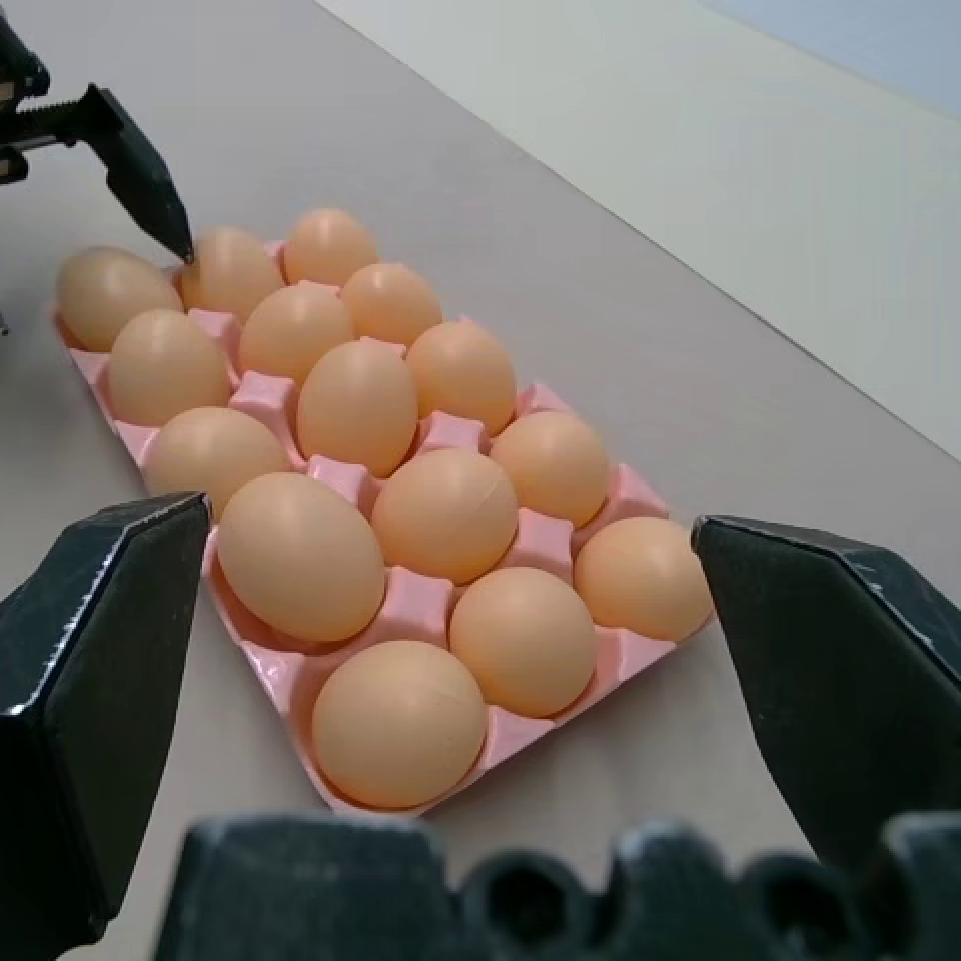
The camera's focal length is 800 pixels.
1. What's the egg at pixel 397,719's width, in millimetres?
42 mm
2. Tell me the distance from the camera to the egg at pixel 397,719. (in millimetres)
182 mm
